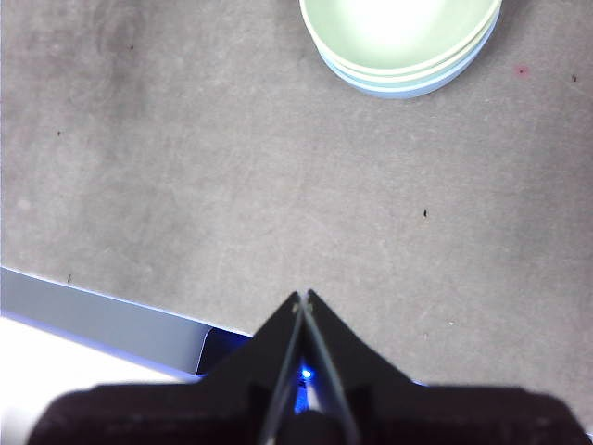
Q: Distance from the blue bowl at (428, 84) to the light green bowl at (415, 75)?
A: ~0.8 inches
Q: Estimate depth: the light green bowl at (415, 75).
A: ~11.2 inches
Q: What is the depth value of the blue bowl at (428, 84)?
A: ~11.9 inches
